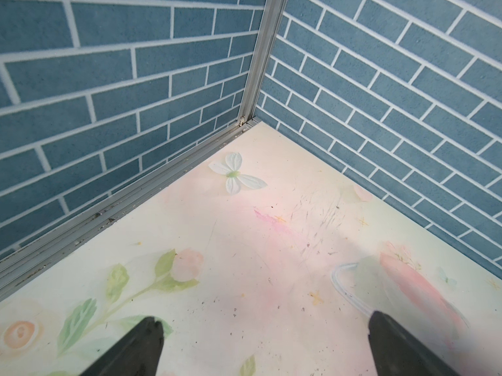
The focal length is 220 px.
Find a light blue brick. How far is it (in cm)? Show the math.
Pixel: (419, 41)
Edge pixels: (405, 33), (464, 66)
Size in the image = √((464 − 405)² + (66 − 33)²) = 68 px
True size ≈ 11.2 cm
Distance = focal length × true size ÷ size in the image = 220 × 11.2 ÷ 68 = 36.2 cm
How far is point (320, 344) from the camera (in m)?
0.286
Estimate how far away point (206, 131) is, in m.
0.516
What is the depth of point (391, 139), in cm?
49.1
